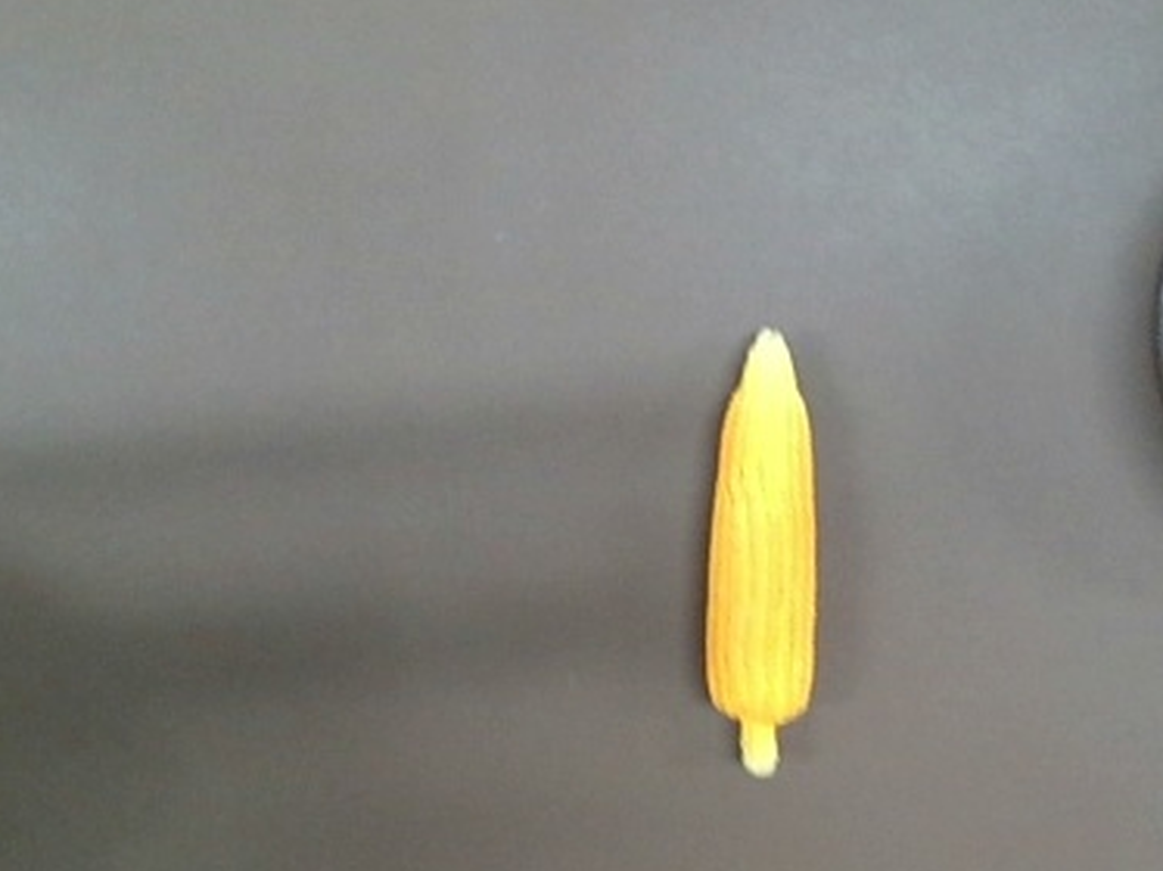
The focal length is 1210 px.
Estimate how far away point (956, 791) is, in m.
0.602
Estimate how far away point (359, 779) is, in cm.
60.6
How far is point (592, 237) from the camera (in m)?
0.551
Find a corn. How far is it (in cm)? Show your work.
Position in the image: (766, 555)
Edge pixels: (761, 331), (761, 776)
Size in pixels = 776 - 331 = 445 px
True size ≈ 21.1 cm
Depth = focal length · true size / size in pixels = 1210 · 21.1 / 445 = 57.4 cm
